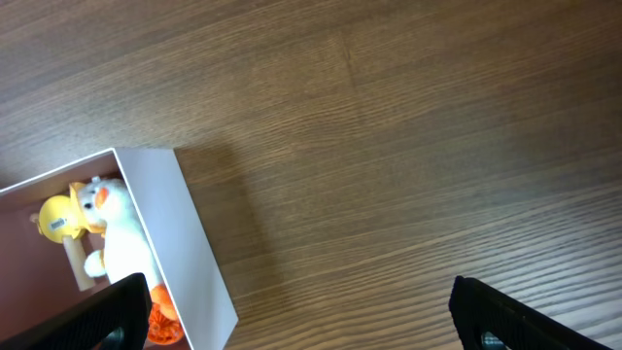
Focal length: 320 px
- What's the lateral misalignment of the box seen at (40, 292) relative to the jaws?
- It's 28.6 cm to the left.
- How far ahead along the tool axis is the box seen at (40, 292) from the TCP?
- Approx. 17.6 cm.
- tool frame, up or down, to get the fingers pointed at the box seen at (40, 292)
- Go down.
